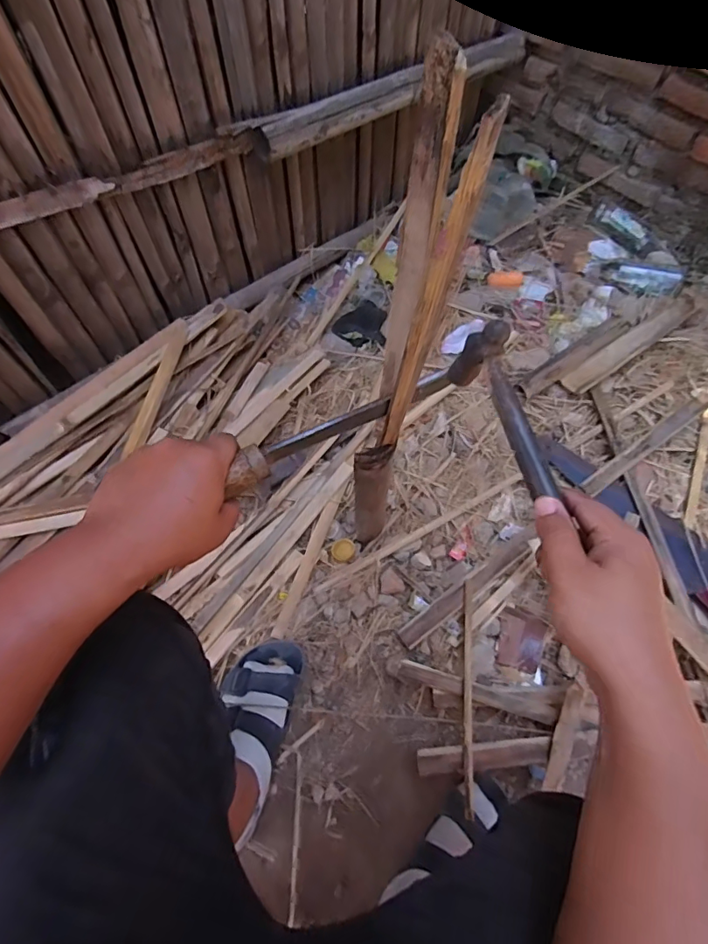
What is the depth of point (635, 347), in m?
1.003
